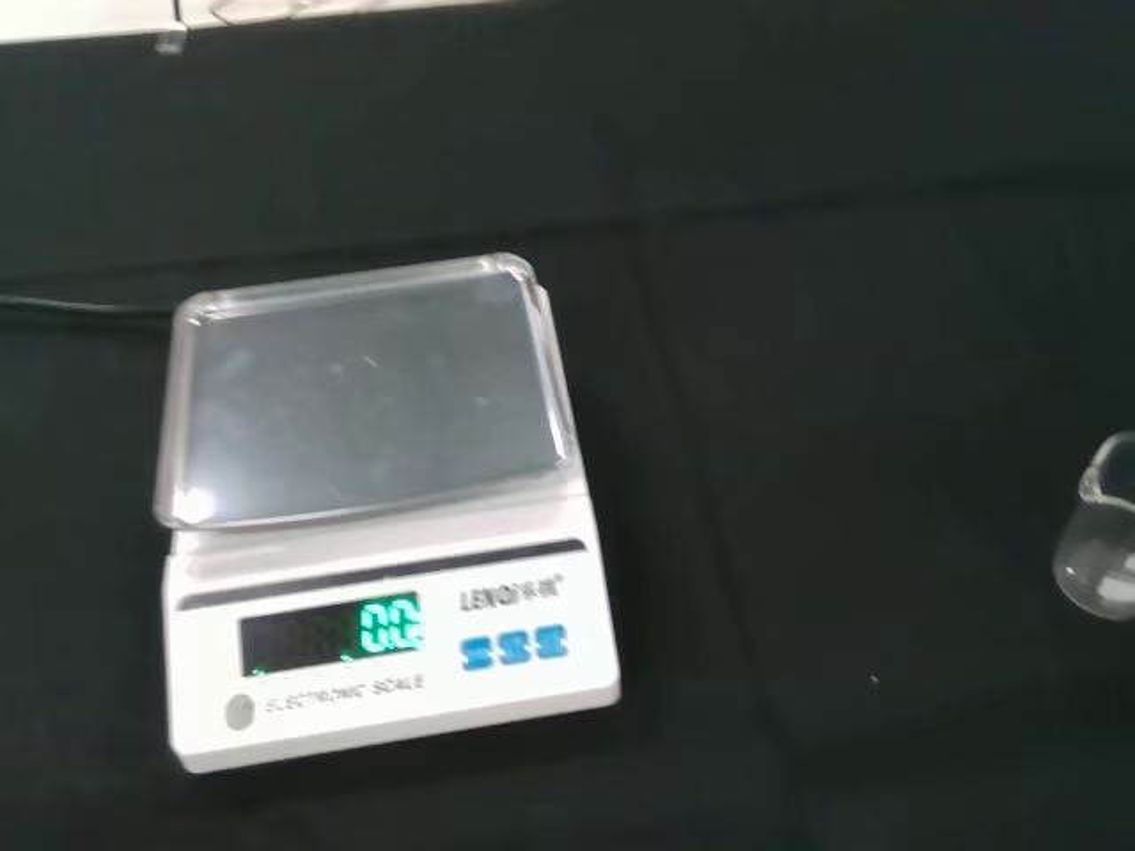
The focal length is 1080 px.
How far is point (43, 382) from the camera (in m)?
0.629
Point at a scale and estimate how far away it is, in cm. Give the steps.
Pixel: (383, 566)
Endpoints: (172, 537), (584, 473)
Span in the image = sqrt((584 - 172)^2 + (537 - 473)^2) = 417 px
Actual span: about 18.2 cm
Depth = focal length * actual span / span in the image = 1080 * 18.2 / 417 = 47.1 cm
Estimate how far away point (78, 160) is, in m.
0.785
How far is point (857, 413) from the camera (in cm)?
60.2
